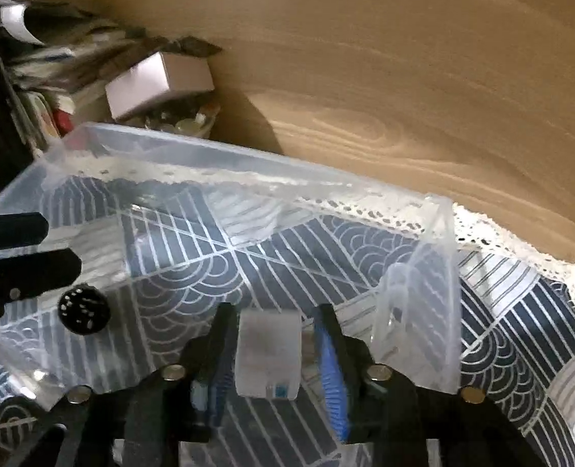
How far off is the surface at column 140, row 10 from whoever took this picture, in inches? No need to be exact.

Roughly 9 in

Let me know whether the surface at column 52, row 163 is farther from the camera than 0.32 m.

No

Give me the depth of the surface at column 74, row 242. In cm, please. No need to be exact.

Roughly 20 cm

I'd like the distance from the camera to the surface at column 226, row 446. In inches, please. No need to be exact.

Roughly 5 in

